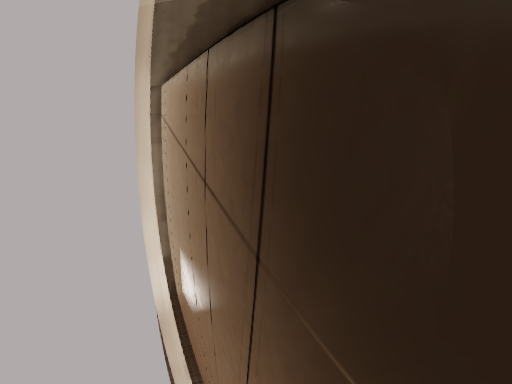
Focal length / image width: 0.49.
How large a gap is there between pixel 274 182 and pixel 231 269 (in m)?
0.247

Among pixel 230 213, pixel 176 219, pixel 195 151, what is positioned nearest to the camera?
pixel 230 213

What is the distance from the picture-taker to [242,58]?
303 mm

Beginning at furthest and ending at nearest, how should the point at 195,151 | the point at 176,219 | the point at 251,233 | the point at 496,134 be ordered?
1. the point at 176,219
2. the point at 195,151
3. the point at 251,233
4. the point at 496,134

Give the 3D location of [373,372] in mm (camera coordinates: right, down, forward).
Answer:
(85, 131, 136)

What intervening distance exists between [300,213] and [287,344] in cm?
16.8

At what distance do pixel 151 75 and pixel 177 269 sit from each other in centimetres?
169.3

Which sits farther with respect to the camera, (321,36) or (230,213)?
(230,213)

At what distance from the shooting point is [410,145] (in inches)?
4.40

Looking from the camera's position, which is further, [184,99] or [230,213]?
[184,99]

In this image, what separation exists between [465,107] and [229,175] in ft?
1.127

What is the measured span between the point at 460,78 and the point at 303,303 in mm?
219

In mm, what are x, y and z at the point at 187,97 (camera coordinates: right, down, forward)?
(-216, -298, 737)

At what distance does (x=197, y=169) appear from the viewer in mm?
651

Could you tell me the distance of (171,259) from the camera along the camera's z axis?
304.6 cm

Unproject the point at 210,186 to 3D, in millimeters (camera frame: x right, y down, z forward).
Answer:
(-96, -12, 526)

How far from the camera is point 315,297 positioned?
20.4cm

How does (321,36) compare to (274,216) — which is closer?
(321,36)

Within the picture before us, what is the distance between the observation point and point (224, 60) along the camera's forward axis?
0.372 meters

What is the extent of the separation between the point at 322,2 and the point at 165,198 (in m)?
2.723

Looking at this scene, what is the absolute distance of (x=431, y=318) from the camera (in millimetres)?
100

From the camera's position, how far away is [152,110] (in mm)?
2334

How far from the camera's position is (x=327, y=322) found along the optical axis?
0.619 ft
